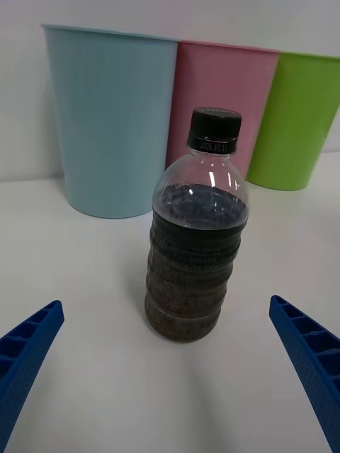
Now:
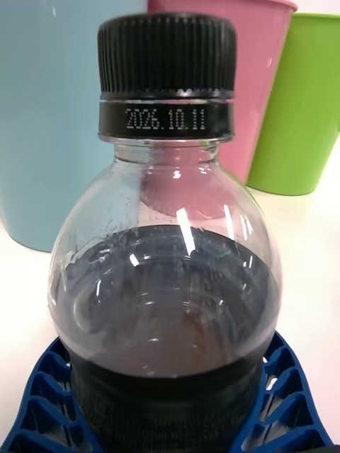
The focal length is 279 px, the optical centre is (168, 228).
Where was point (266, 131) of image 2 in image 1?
[266, 138]
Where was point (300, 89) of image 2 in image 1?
[291, 106]
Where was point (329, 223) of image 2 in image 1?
[311, 211]
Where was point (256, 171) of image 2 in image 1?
[257, 169]
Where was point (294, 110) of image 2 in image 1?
[287, 122]
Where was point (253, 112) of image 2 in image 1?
[251, 124]
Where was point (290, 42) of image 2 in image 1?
[283, 72]
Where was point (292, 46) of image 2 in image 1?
[285, 75]
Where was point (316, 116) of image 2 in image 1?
[305, 127]
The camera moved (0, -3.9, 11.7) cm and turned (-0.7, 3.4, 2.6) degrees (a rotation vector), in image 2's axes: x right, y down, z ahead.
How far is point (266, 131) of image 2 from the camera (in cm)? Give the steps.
Match in image 1: (266, 138)
Lens distortion: small
Corrected for the turn = (266, 138) rotated by (0.7, -3.4, -2.6) degrees = (244, 132)
Parallax in x = 244 - 266 = -22 px
Pixels from centre = 244 - 168 = 76 px
Depth = (focal length * move right - pixels from centre * move ahead) / parallax = (279 * 0 - 76 * 11.7) / (-22) = (0 - 889.2) / (-22) = -889.2 / (-22) = 40.4 cm
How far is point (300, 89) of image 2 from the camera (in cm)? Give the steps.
Match in image 1: (291, 106)
Lens distortion: small
Corrected for the turn = (291, 106) rotated by (0.7, -3.4, -2.6) degrees = (267, 100)
Parallax in x = 267 - 300 = -33 px
Pixels from centre = 267 - 168 = 99 px
Depth = (focal length * move right - pixels from centre * move ahead) / parallax = (279 * 0 - 99 * 11.7) / (-33) = (0 - 1158.3) / (-33) = -1158.3 / (-33) = 35.1 cm
